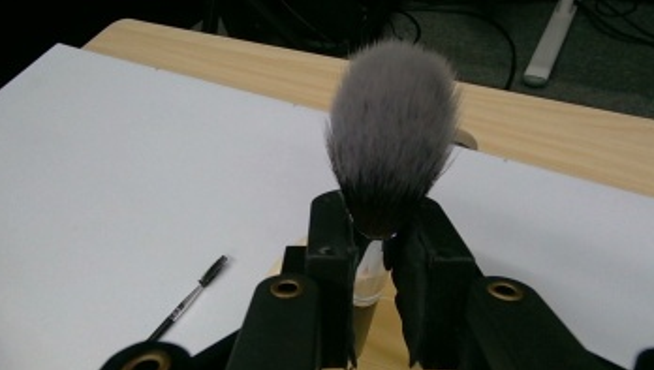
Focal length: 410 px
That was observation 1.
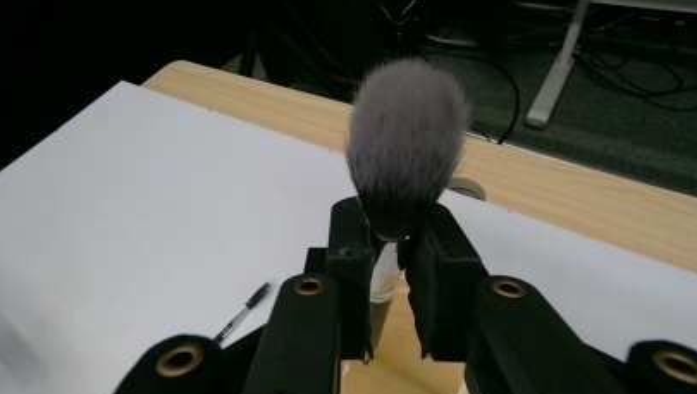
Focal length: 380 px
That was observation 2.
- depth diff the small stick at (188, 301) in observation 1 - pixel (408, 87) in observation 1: 21.8 cm
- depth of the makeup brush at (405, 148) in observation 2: 7.6 cm
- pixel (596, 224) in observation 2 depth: 34.1 cm
